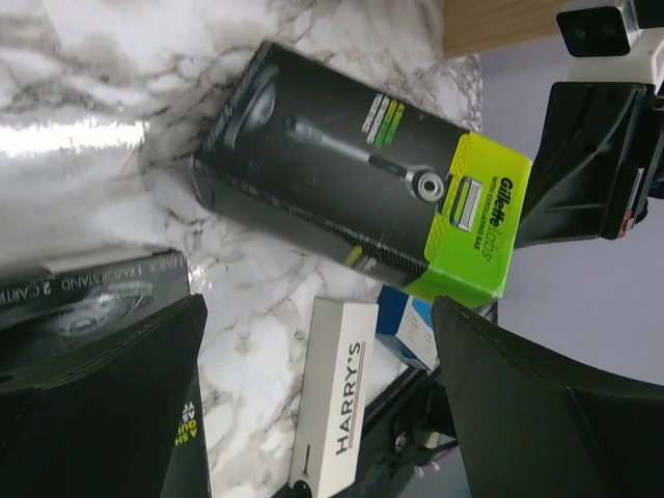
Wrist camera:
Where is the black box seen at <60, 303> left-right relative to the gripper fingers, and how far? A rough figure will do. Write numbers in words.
left ten centimetres
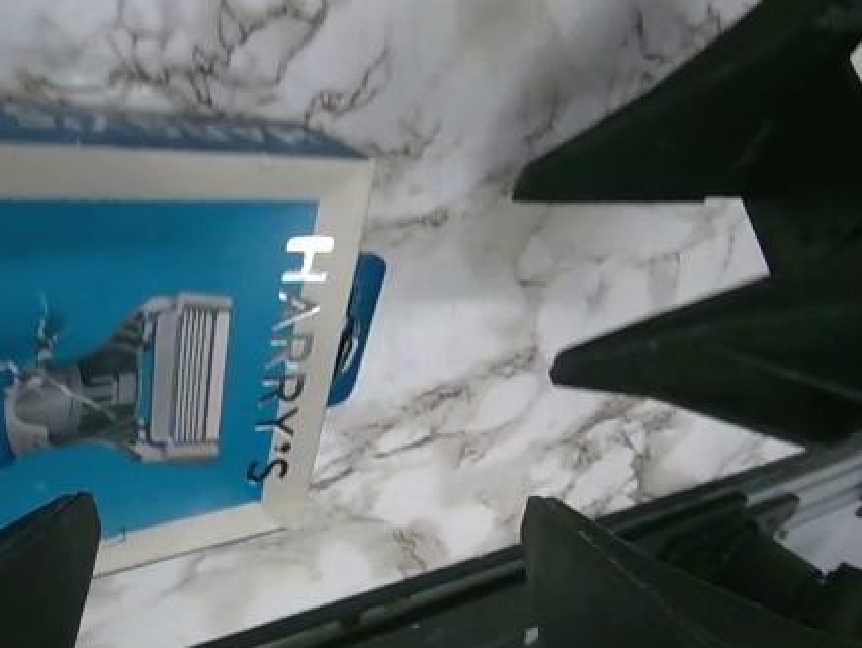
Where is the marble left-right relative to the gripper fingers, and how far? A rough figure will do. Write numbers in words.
right four centimetres
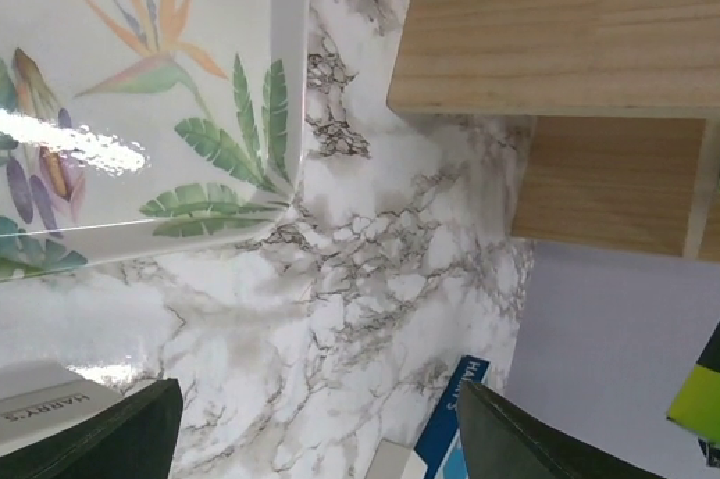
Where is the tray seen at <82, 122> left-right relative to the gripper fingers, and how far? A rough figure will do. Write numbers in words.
left nine centimetres
